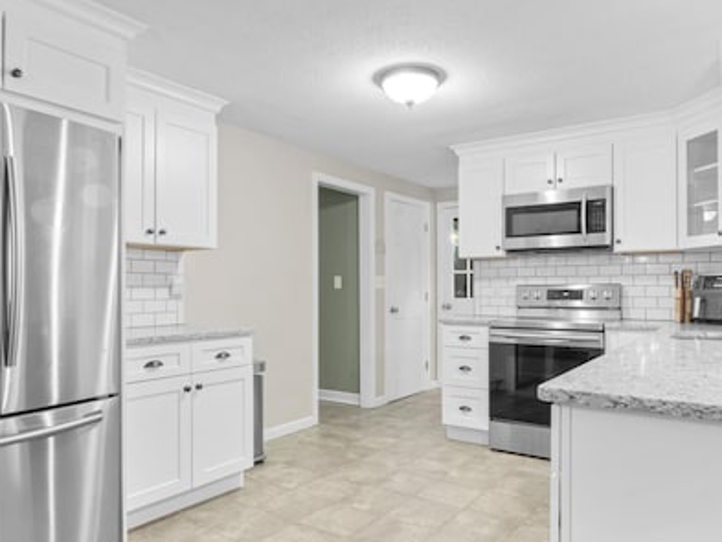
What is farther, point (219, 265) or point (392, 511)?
point (219, 265)

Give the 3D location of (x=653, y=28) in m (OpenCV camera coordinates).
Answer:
(1.28, -1.06, 2.49)

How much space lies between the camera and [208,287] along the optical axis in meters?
3.73

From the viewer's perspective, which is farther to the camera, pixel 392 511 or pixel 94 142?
pixel 392 511

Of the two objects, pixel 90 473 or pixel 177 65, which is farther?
pixel 177 65

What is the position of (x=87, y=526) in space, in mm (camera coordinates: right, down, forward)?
(-1072, 1003, 2223)

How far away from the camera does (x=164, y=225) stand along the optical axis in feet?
10.2

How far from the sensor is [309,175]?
15.1ft

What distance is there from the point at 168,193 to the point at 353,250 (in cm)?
241

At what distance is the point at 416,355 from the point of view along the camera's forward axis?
584 cm

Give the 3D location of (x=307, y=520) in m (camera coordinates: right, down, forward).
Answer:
(-0.26, 1.22, 2.73)

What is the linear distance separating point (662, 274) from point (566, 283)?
0.66m

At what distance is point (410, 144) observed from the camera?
444 centimetres

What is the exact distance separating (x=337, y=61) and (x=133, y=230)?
53.1 inches

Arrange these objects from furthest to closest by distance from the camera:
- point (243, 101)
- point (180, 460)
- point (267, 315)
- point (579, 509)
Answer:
point (267, 315)
point (243, 101)
point (180, 460)
point (579, 509)

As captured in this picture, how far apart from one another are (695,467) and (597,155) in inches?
128

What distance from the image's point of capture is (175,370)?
9.09 ft

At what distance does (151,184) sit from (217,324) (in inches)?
42.9

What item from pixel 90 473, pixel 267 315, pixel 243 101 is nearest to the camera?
pixel 90 473

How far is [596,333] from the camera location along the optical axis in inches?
138

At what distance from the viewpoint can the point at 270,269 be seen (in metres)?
4.21

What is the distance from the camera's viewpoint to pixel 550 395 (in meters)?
1.20

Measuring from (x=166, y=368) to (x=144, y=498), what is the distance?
0.60 m
